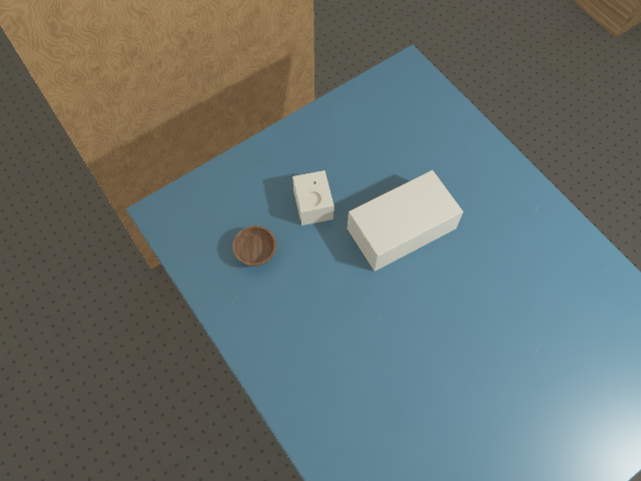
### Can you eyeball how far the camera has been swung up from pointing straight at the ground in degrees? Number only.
25

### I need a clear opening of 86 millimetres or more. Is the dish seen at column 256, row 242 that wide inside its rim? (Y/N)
N.

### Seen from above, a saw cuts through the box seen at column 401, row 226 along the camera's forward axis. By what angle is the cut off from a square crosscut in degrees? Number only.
29

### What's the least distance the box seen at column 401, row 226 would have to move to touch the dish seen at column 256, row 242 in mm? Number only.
116

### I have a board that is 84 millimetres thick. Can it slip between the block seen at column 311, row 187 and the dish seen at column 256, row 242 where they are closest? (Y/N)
N.

